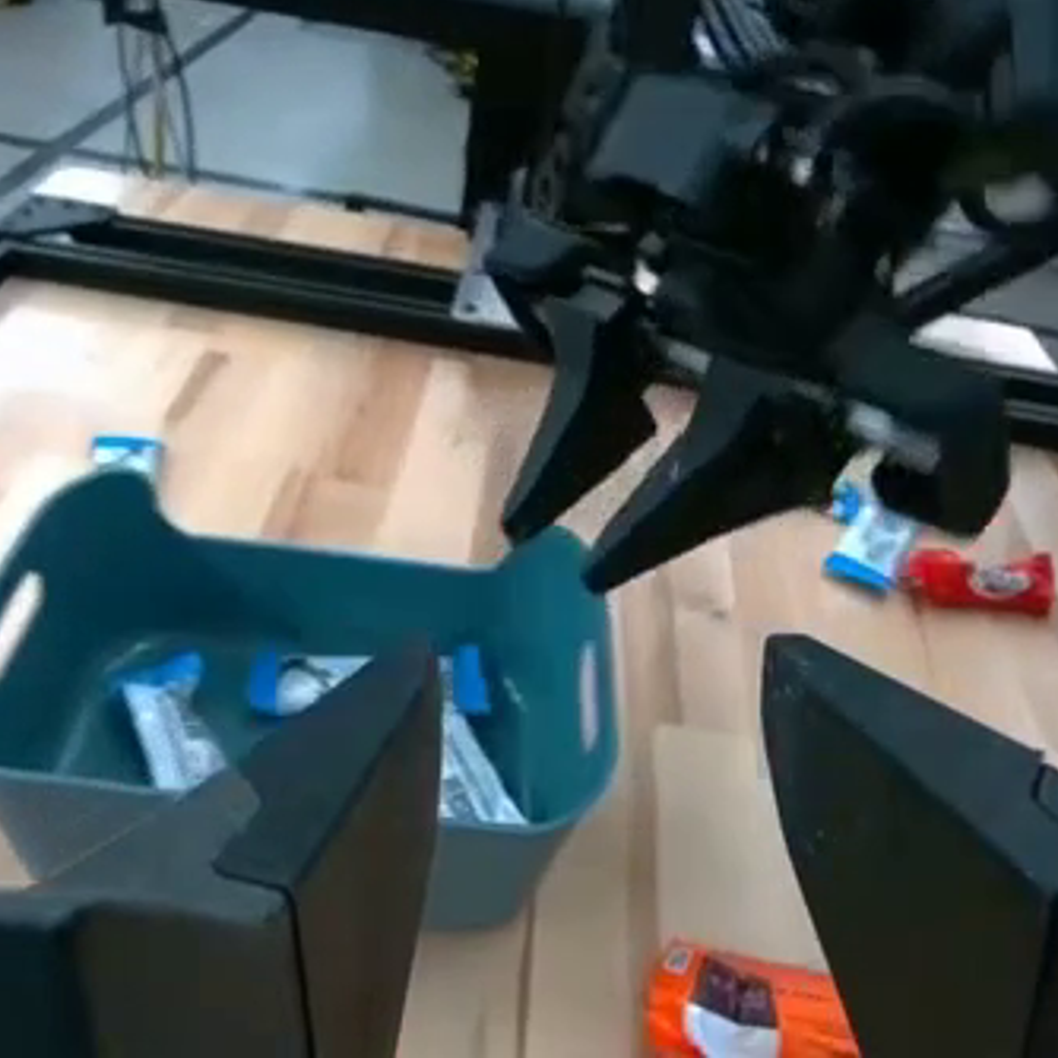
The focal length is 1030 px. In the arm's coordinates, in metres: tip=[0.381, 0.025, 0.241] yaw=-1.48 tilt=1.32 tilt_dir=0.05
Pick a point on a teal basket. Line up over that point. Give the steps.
Teal basket: pixel (283, 679)
Going straight down, the gripper lands: below the picture
Error right in the picture ≈ -0.068 m
Error up in the picture ≈ 0.211 m
Picture right, in the arm's axes = (cos(yaw), sin(yaw)) = (cos(-1.48), sin(-1.48)) = (0.091, -0.996)
Picture up, in the arm's axes = (-sin(yaw), cos(yaw)) = (0.996, 0.091)
Move = error right · picture right + error up · picture up = -0.068 · (0.091, -0.996) + 0.211 · (0.996, 0.091) = (0.204, 0.087) m
Goal = tip + move = (0.381, 0.025) + (0.204, 0.087) = (0.585, 0.112) m
Distance to move = √(0.204² + 0.087²) = 0.222 m
Lined up before moving (within 0.02 m)? 0.222 ≥ 0.02, so no
